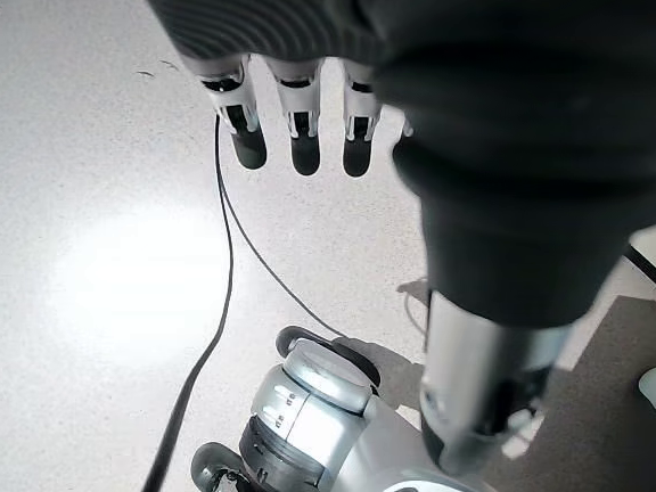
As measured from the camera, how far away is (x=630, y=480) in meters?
0.614

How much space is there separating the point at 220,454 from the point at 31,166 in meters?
0.606

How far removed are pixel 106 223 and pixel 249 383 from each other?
38.0cm

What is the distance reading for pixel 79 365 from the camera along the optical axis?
0.574m

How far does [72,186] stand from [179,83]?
0.899ft

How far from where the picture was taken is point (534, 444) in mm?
611

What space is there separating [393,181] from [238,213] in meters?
0.307

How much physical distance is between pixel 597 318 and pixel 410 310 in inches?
14.68

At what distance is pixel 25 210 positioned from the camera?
623 mm

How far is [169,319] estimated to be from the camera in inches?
23.52

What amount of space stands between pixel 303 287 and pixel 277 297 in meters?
0.051

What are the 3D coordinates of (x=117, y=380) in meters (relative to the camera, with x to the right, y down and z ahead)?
(-0.350, 0.225, 0.572)

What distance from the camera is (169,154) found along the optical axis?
0.661 metres

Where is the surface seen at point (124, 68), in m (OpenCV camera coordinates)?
(-0.389, -0.337, 0.689)

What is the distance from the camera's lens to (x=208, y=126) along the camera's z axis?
2.227 ft

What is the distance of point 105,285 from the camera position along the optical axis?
0.602m

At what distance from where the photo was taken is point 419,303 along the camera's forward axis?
0.652m

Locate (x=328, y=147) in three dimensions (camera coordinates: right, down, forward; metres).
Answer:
(0.001, -0.196, 0.706)
